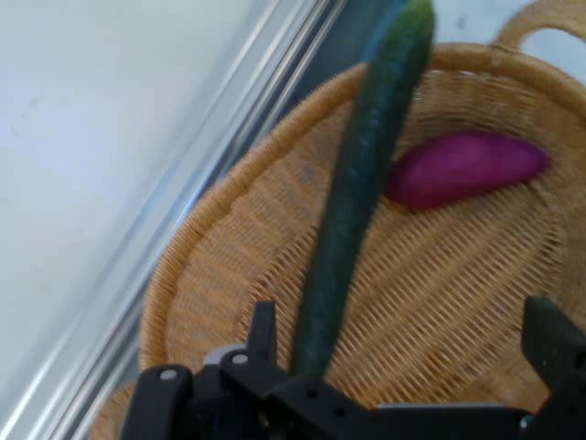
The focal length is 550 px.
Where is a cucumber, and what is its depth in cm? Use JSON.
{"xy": [357, 183], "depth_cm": 38.5}
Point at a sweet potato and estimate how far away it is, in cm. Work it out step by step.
Pixel: (467, 169)
Edge pixels: (386, 188), (532, 143)
Span in the image = sqrt((532 - 386)^2 + (188 - 143)^2) = 153 px
Actual span ≈ 10.5 cm
Distance = focal length * actual span / span in the image = 550 * 10.5 / 153 = 37.7 cm
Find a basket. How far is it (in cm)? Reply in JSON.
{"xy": [184, 266], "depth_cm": 43.3}
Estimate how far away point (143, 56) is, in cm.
55.2
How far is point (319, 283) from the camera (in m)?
0.390
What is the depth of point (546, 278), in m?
0.386
